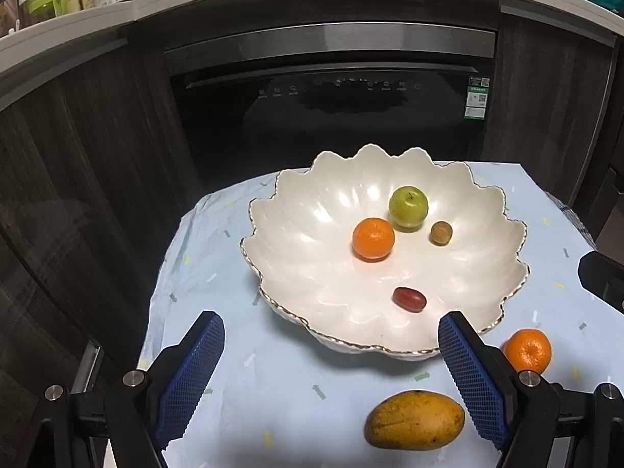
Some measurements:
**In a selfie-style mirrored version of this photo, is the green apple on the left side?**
yes

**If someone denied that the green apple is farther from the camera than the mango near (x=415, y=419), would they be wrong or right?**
wrong

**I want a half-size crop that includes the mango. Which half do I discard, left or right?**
left

